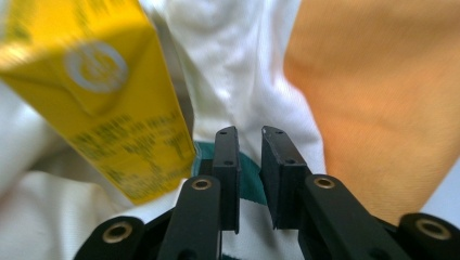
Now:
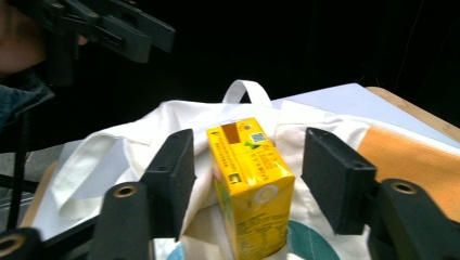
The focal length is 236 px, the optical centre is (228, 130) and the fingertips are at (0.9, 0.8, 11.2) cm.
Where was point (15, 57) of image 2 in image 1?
out of view
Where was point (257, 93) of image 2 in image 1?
out of view
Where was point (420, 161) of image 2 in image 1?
[397, 18]
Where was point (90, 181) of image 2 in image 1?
out of view
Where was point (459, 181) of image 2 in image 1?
[459, 41]
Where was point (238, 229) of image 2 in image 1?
[80, 148]
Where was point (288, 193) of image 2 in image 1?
[153, 68]
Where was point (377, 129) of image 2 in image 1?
out of view
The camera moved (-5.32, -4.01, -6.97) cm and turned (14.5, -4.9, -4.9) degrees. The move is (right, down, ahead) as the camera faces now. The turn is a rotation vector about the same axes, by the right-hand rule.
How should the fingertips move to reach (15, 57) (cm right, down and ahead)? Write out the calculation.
Match in image 1: out of view, so can't triangulate
Estimated depth ~ 23.2 cm
Right of the camera ~ -21.1 cm
Down from the camera ~ -7.2 cm
From the fingertips = (right, down, depth) - fingertips = (-21.1, -7.2, 23.2) - (0.9, 0.8, 11.2) = (-22.0, -8.0, 12.0) cm
If I closed now, would that point be between the fingertips? no
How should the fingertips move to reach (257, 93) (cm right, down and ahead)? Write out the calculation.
Match in image 1: out of view, so can't triangulate
Estimated depth ~ 30.4 cm
Right of the camera = (x - centre x) * depth / focal length = (257 - 228) * 30.4 / 236 = 3.7 cm
Down from the camera = (y - centre y) * depth / focal length = (93 - 130) * 30.4 / 236 = -4.8 cm
From the fingertips = (right, down, depth) - fingertips = (3.7, -4.8, 30.4) - (0.9, 0.8, 11.2) = (2.8, -5.6, 19.2) cm
If I closed now, would that point be between the fingertips? no
